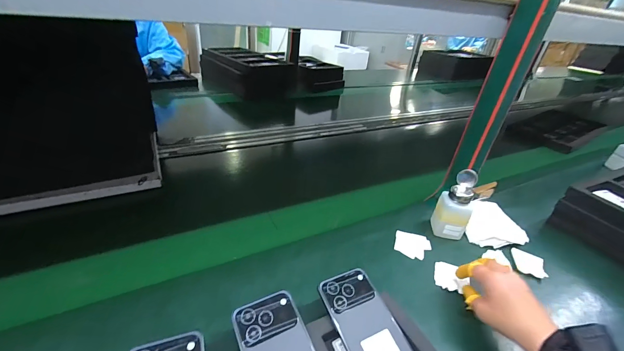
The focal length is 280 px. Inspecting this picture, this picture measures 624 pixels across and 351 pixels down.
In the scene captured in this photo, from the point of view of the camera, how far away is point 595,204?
1.806 feet

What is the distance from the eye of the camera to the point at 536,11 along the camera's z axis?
0.435 metres

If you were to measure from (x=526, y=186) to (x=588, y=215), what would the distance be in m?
0.163

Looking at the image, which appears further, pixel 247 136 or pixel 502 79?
pixel 247 136

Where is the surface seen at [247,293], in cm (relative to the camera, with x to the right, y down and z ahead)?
(-9.5, 17.3, 42.0)

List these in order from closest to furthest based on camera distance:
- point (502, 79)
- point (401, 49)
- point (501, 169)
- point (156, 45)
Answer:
point (502, 79) < point (501, 169) < point (156, 45) < point (401, 49)

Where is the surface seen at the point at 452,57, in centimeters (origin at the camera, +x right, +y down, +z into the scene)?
(82.8, -69.5, 167.5)

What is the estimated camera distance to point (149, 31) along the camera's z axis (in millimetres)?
1259

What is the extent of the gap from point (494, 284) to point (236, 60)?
110.9 centimetres

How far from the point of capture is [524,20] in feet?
1.477

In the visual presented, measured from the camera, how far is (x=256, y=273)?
1.483 feet

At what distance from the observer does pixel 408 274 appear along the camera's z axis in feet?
1.566

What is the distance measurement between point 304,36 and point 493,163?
6.457 ft

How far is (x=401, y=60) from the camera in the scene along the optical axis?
236.8 cm

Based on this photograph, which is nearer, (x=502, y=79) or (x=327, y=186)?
(x=502, y=79)

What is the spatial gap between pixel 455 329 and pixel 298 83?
1129mm

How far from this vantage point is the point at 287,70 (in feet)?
4.068

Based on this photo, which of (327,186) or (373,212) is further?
(327,186)

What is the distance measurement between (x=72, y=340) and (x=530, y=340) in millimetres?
534

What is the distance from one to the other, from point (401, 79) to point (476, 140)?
1.745m

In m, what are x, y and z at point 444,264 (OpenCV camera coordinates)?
(0.230, 0.154, 0.494)

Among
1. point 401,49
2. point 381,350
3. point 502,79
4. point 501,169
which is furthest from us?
point 401,49

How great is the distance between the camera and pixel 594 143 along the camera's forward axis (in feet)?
3.004
